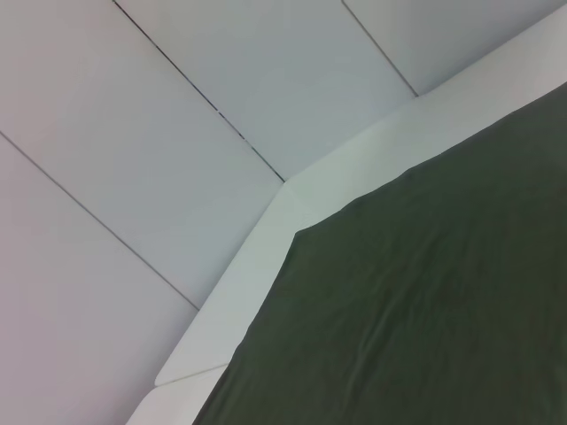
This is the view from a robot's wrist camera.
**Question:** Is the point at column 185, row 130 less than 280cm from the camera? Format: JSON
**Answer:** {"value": true}

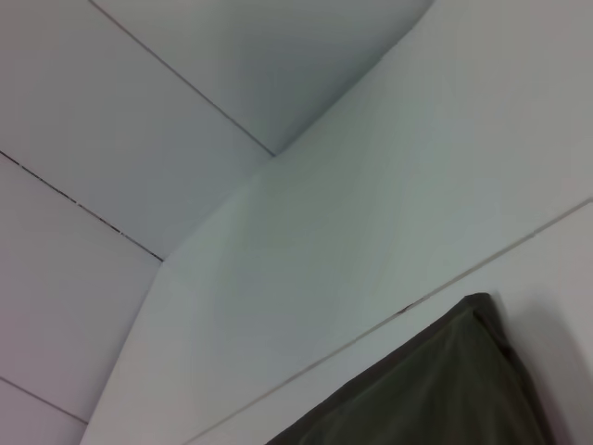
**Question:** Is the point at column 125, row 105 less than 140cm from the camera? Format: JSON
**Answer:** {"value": true}

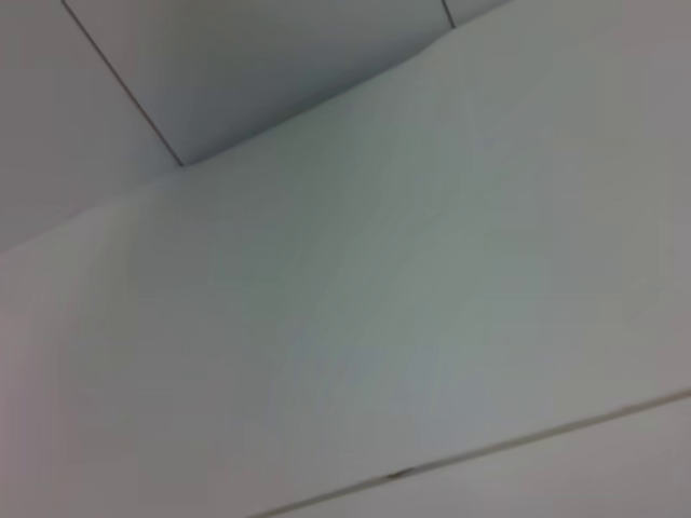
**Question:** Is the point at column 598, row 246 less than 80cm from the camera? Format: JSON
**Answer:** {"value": true}

